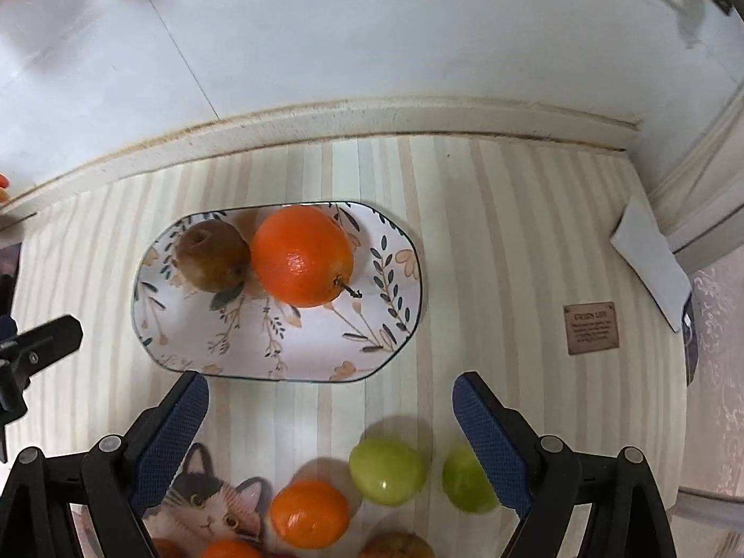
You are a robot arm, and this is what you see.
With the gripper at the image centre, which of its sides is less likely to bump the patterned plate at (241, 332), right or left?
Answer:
Right
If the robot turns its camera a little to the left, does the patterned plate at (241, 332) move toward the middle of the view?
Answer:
Yes
